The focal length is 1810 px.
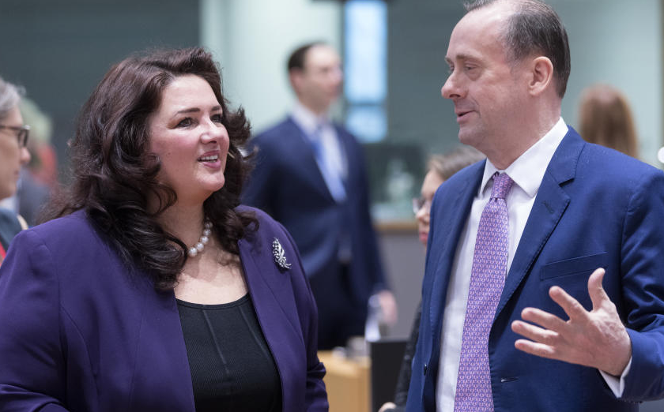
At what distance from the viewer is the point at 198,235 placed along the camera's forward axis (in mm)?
4392

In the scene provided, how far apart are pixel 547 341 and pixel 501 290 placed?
597 mm

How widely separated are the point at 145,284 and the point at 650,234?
1165 millimetres

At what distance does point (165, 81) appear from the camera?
423 cm

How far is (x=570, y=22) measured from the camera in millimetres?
14031

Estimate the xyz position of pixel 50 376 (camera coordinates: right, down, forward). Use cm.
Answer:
(-58, 35, 374)

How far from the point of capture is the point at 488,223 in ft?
12.8

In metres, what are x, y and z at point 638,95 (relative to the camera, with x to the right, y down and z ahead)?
(2.34, -0.85, 13.80)

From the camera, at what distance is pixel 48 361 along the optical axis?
372 centimetres

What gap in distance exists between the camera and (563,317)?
3.57 meters

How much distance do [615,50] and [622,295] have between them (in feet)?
34.9

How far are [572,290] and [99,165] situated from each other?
1.22 metres

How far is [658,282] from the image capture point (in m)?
3.39

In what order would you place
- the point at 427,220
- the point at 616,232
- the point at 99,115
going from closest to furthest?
the point at 616,232
the point at 99,115
the point at 427,220

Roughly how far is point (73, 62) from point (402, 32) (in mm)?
2868

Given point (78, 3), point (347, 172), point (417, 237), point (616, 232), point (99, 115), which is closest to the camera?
point (616, 232)

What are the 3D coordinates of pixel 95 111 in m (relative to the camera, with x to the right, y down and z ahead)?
(-0.56, -0.22, 4.24)

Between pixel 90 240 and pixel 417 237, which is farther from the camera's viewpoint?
pixel 417 237

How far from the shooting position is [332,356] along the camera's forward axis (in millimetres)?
7572

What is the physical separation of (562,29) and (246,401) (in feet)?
3.54

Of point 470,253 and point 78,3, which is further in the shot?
point 78,3

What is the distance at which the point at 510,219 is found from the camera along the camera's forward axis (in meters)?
3.88

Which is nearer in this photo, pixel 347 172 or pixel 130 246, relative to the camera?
pixel 130 246
